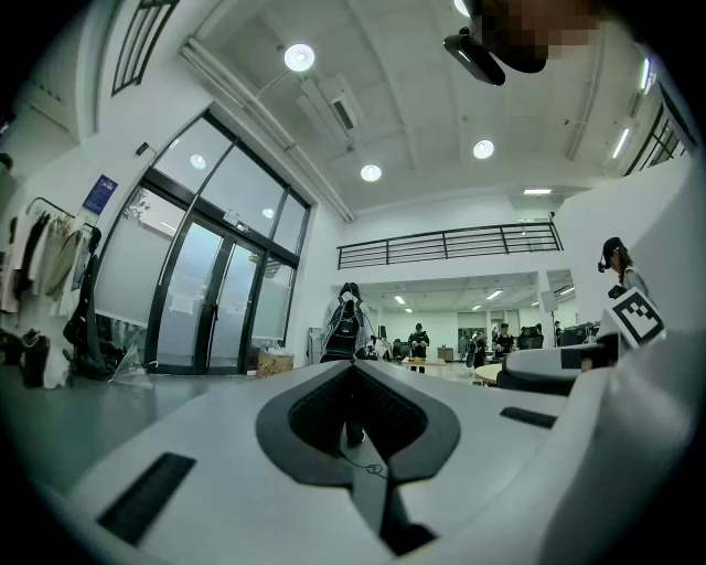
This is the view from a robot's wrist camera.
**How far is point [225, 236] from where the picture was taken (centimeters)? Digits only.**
240.5

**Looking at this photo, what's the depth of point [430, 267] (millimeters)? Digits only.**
3857

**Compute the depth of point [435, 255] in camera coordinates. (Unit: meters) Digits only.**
4.001

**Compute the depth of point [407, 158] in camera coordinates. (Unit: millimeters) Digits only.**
4181

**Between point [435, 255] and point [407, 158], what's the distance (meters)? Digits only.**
3.012

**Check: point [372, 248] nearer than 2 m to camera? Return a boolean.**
False

